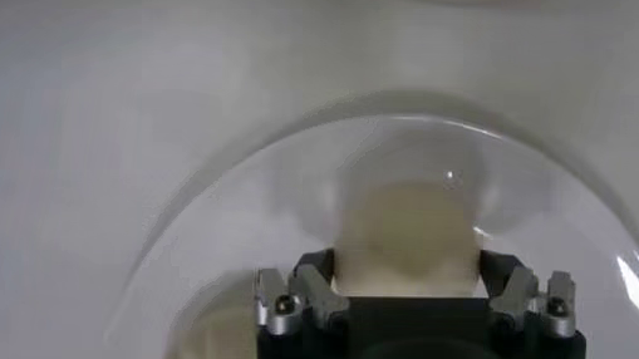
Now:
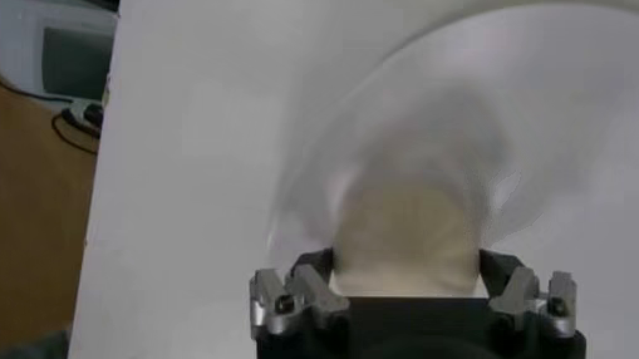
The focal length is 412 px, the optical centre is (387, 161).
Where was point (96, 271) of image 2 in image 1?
out of view
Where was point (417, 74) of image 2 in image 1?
[245, 188]
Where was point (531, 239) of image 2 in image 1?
hidden
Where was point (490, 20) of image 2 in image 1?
[308, 134]
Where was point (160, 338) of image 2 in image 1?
out of view
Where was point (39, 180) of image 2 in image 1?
out of view
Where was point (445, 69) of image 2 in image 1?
[272, 181]
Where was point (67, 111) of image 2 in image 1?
out of view
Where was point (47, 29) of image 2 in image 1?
out of view
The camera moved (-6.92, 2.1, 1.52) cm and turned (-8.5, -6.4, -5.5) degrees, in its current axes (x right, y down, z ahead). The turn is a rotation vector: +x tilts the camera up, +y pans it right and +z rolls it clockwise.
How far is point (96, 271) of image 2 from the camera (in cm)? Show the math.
Match in image 1: out of view, so can't triangulate
Depth by eye ≈ 24.9 cm
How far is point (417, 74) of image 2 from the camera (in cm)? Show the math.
Match in image 1: (245, 188)
Lens distortion: small
Without the rotation = (245, 188) rotated by (8.5, 6.4, 5.5) degrees = (295, 116)
Disparity in x = 295 - 417 = -122 px
Pixels from centre = 295 - 387 = -92 px
Depth = (focal length × move right - pixels from centre × move ahead) / disparity = (412 × (-6.92) - (-92) × 1.52) / (-122) = (-2851.04 - (-139.84)) / (-122) = -2711.2 / (-122) = 22.2 cm
